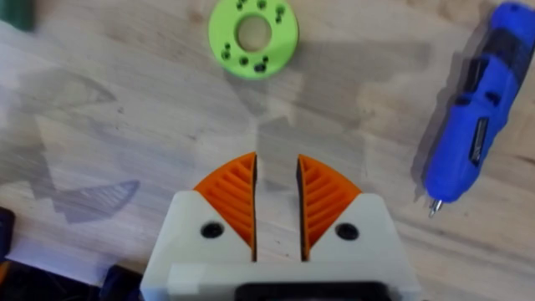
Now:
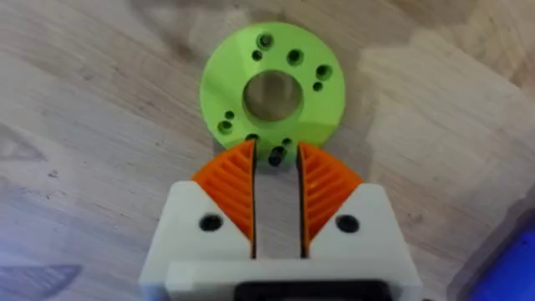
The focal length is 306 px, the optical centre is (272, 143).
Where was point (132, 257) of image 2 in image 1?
[174, 169]
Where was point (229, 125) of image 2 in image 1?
[228, 55]
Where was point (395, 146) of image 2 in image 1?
[342, 61]
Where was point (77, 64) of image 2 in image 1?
[134, 33]
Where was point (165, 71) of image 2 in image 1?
[186, 30]
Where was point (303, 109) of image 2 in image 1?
[273, 36]
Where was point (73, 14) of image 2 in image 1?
[131, 3]
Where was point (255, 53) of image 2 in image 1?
[238, 4]
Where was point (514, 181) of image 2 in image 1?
[433, 76]
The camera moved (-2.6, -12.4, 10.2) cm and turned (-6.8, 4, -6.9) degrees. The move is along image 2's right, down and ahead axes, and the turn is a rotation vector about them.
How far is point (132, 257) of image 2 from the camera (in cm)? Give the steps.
Match in image 1: (174, 169)
Lens distortion: small
With the camera's turn undone = (174, 169) rotated by (6.8, -4, 6.9) degrees = (150, 119)
Disparity in y = 119 − 257 = -138 px
Pixels from centre = 119 − 143 = -24 px
Depth = (focal length × move down − pixels from centre × move ahead) ÷ disparity = (306 × (-12.4) − (-24) × 10.2) ÷ (-138) = (-3794.4 − (-244.8)) ÷ (-138) = -3549.6 ÷ (-138) = 25.7 cm
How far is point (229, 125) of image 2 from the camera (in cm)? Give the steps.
Match in image 1: (228, 55)
Lens distortion: small
With the camera's turn undone = (228, 55) rotated by (6.8, -4, 6.9) degrees = (217, 7)
Disparity in y = 7 − 125 = -118 px
Pixels from centre = 7 − 143 = -136 px
Depth = (focal length × move down − pixels from centre × move ahead) ÷ disparity = (306 × (-12.4) − (-136) × 10.2) ÷ (-118) = (-3794.4 − (-1387.2)) ÷ (-118) = -2407.2 ÷ (-118) = 20.4 cm
